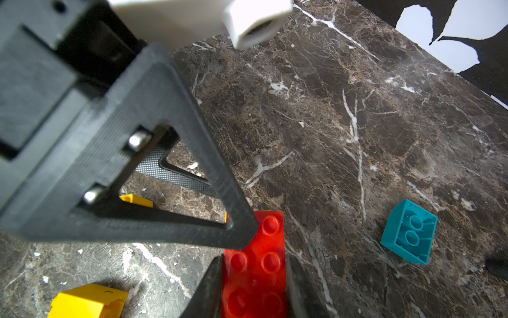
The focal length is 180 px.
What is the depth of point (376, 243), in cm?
19.1
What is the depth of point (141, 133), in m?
0.056
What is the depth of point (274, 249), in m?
0.086
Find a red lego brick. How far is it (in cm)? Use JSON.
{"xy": [254, 266], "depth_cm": 8.4}
